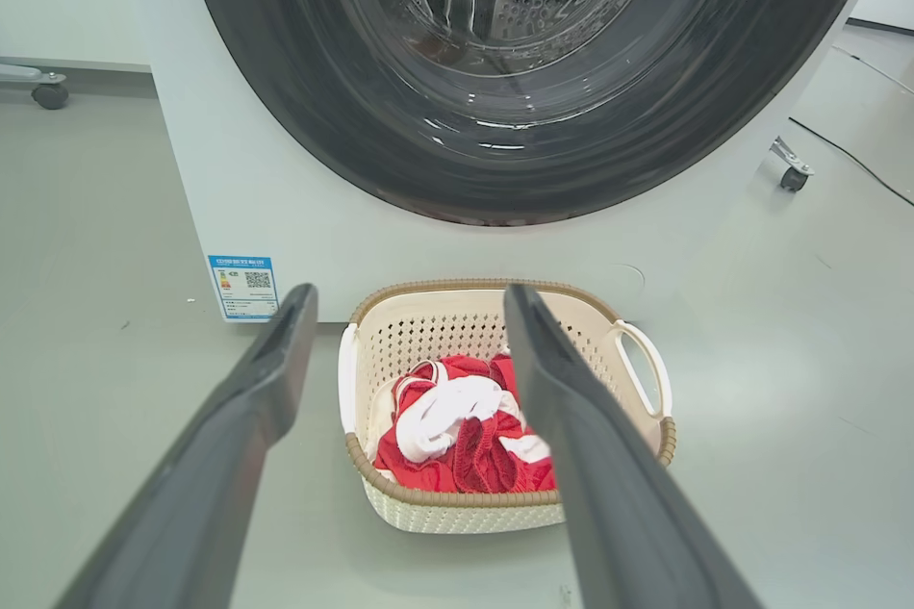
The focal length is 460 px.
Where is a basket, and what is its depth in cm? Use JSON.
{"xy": [421, 321], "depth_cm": 54.7}
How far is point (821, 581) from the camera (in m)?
0.470
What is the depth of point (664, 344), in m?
0.697
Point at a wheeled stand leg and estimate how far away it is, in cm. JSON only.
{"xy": [798, 172], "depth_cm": 107.4}
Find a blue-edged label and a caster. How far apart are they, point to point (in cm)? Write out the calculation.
Blue-edged label: pixel (241, 273), depth ≈ 55.8 cm
Caster: pixel (49, 95), depth ≈ 106.3 cm
Difference in the image plane ≈ 78.9 cm
Depth difference = 106.3 - 55.8 = 50.5 cm
Distance = √(difference in the image plane² + depth difference²) = √(78.9² + 50.5²) = 93.7 cm
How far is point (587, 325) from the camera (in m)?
0.529
